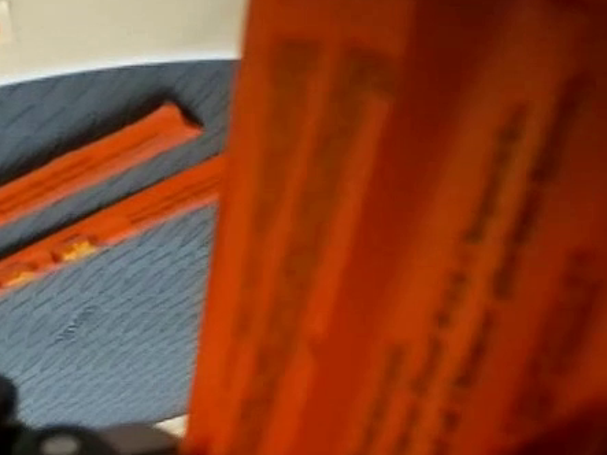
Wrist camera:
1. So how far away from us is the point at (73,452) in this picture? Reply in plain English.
11.3 centimeters or so.
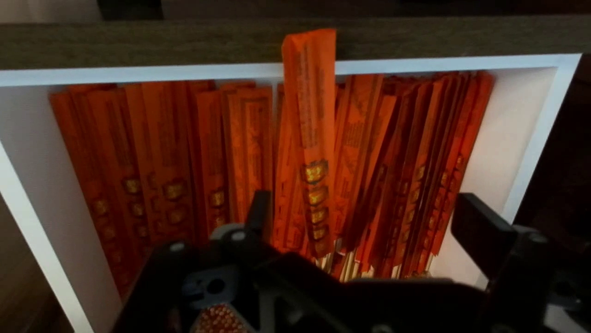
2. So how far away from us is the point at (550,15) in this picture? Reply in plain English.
16.9 centimeters or so.
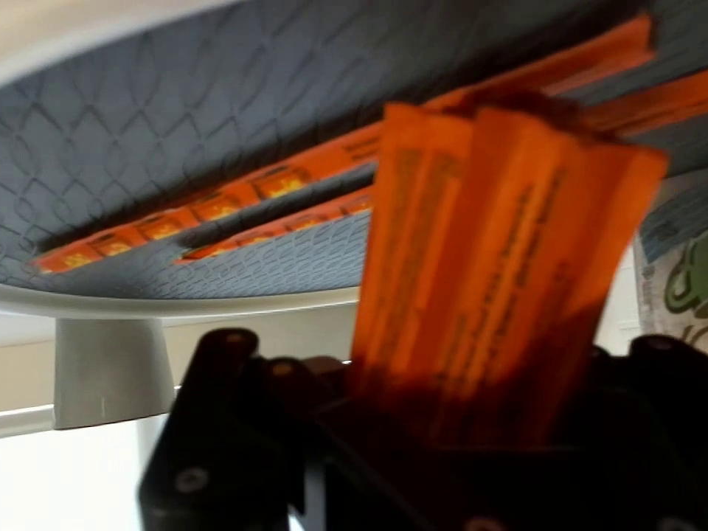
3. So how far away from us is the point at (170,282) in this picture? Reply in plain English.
32.6 centimeters or so.
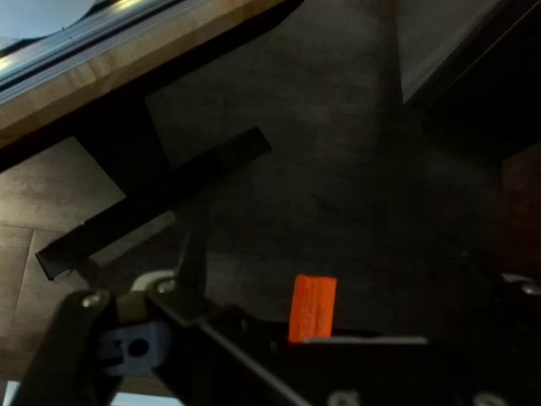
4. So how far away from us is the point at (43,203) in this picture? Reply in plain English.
110.3 centimeters or so.
